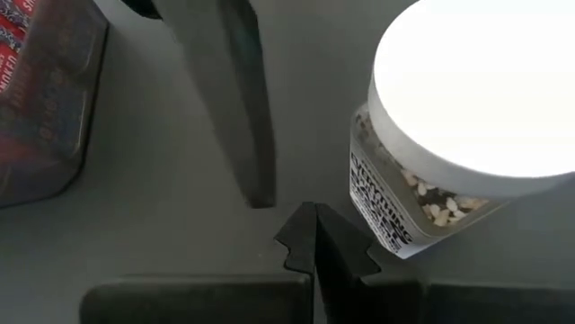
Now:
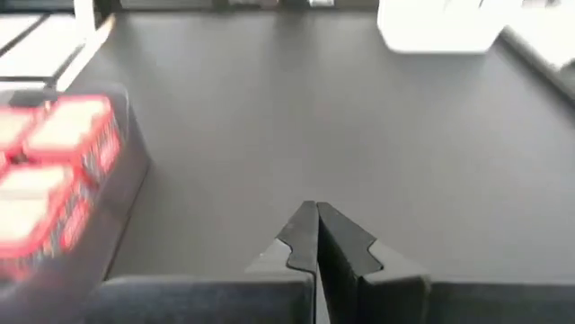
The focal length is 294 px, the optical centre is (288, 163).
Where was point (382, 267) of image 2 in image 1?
on the gripper
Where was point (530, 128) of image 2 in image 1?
out of view
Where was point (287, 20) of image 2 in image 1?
out of view
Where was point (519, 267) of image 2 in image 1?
out of view
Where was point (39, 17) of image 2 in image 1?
out of view
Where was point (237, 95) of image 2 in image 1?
out of view
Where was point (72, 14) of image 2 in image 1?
out of view
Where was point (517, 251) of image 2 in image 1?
out of view
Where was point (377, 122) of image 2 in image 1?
out of view
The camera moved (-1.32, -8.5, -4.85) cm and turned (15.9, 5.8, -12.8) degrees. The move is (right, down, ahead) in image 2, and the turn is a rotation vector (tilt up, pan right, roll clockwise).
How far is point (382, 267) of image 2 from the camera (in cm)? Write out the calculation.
Match in image 1: it moves with the camera, so can't triangulate
Estimated depth ≈ 6.1 cm
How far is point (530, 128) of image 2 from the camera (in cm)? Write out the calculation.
Match in image 1: out of view, so can't triangulate
Estimated depth ≈ 36.9 cm
